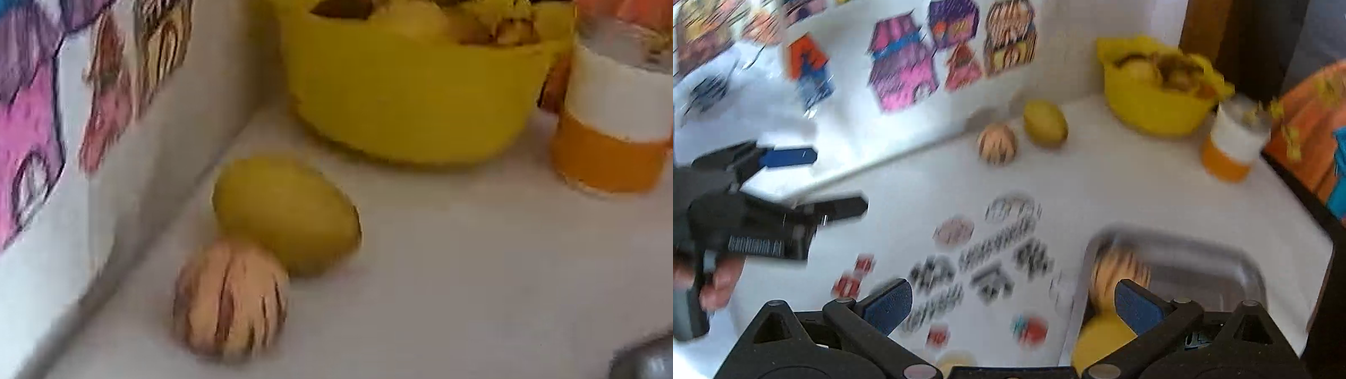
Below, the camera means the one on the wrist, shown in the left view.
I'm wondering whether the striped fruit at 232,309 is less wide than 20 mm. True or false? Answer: false
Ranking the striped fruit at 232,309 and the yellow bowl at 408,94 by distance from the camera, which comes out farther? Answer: yellow bowl
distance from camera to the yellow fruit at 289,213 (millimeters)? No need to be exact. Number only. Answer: 392
